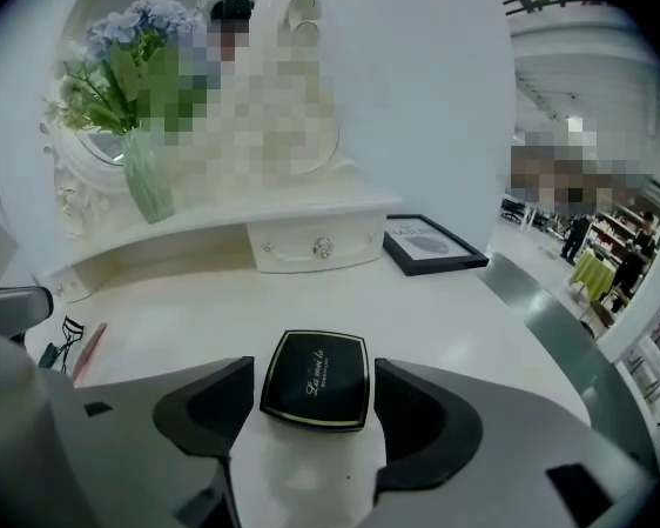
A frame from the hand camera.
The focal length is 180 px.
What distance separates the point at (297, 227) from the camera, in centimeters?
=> 19.3 cm
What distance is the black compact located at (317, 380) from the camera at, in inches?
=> 3.7 in
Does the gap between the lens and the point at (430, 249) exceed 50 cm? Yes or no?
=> no
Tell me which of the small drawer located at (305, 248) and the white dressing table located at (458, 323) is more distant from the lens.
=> the small drawer
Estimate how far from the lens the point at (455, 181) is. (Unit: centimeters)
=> 37.1 cm
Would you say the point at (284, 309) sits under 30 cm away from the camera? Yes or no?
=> yes
